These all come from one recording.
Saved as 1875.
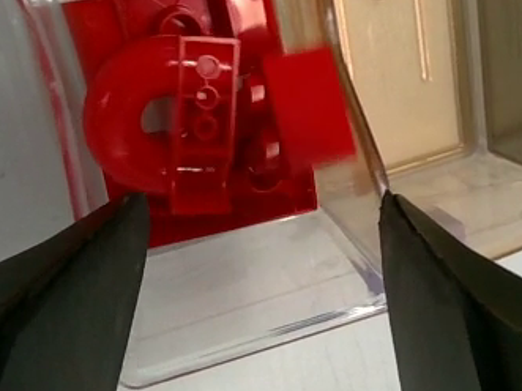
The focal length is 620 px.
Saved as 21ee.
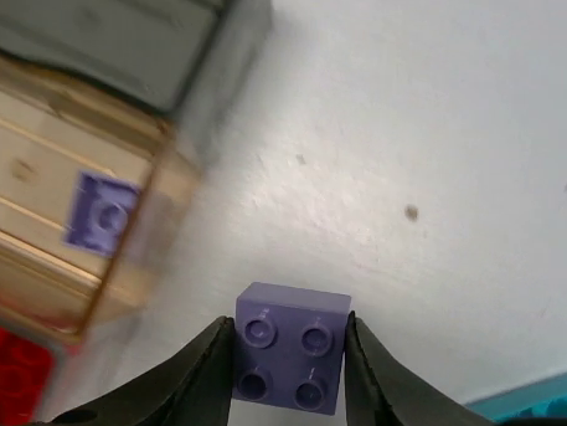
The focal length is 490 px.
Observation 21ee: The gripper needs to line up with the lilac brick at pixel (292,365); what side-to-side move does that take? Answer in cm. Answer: right: 0.1 cm
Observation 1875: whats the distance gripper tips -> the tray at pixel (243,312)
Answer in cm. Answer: about 4.5 cm
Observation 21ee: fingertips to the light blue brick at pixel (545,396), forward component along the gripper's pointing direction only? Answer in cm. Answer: about 0.9 cm
